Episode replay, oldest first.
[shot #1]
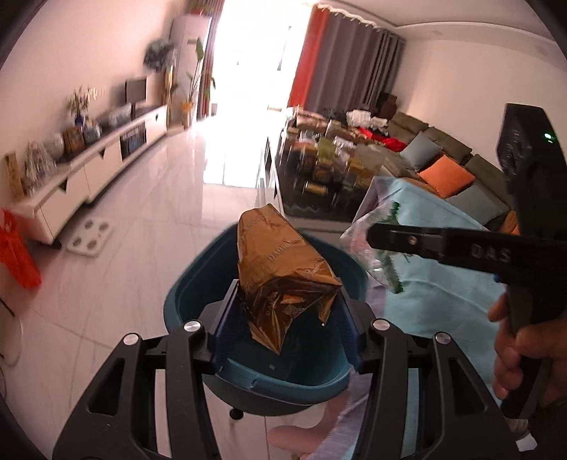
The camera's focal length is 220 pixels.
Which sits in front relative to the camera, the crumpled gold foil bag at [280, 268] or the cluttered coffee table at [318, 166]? The crumpled gold foil bag
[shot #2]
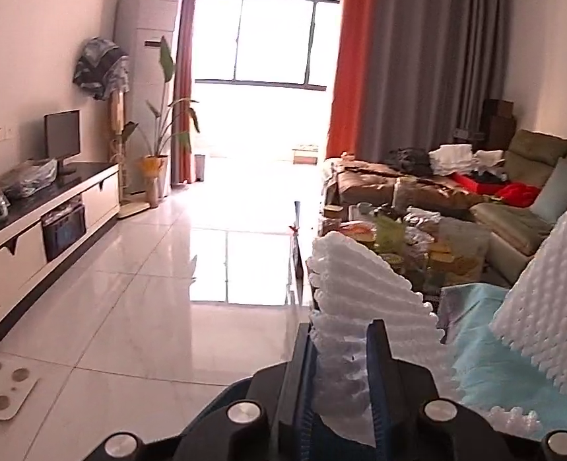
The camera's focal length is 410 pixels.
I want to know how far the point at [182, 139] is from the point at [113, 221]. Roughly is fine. 1.1 metres
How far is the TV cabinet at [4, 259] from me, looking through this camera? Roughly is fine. 1.4 metres
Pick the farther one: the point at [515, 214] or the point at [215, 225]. The point at [215, 225]
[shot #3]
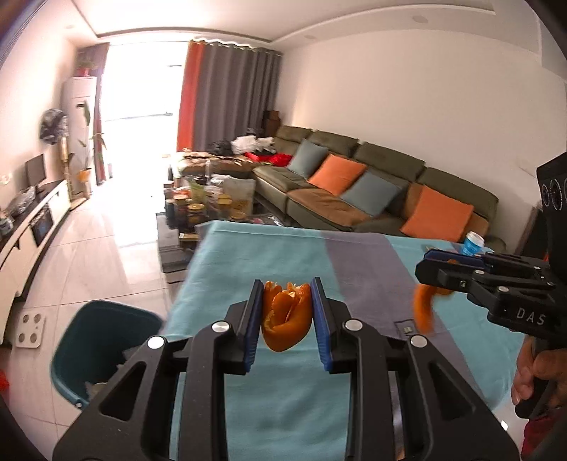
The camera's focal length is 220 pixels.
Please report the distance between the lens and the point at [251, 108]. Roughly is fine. 3.3 metres
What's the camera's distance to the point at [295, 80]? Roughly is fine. 2.9 metres
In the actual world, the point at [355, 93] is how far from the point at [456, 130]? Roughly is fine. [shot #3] 1.3 metres
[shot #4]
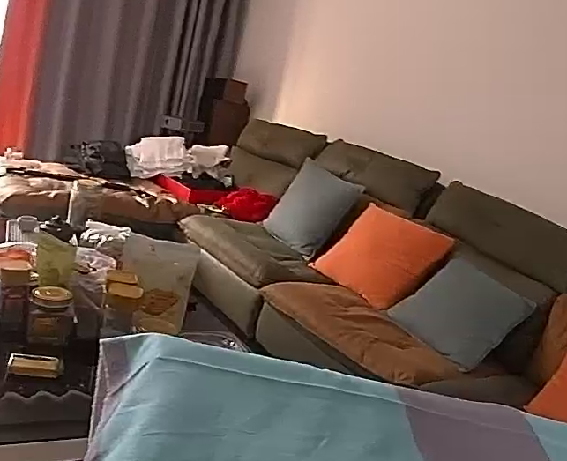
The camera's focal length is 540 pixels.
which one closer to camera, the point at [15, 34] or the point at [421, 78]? The point at [421, 78]
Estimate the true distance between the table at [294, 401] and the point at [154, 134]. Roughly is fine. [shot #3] 4.3 metres
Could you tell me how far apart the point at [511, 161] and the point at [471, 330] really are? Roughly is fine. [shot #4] 0.9 metres
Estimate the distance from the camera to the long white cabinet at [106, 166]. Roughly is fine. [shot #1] 1.2 metres
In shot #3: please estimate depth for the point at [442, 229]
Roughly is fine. 1.2 metres
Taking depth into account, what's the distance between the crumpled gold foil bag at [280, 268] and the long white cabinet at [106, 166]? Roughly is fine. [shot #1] 1.8 metres
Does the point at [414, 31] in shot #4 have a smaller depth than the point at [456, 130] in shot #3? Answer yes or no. No
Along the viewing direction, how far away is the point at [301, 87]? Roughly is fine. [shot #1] 2.9 metres
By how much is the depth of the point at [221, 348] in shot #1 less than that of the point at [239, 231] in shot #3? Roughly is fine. 0.3 metres
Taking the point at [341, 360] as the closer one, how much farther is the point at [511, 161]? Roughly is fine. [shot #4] 0.6 metres
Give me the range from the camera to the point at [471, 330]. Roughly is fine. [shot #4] 1.7 metres
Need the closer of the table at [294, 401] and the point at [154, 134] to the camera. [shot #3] The table at [294, 401]
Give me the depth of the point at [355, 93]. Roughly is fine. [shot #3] 2.1 metres
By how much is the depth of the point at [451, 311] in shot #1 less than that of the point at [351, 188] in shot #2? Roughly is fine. 2.1 metres
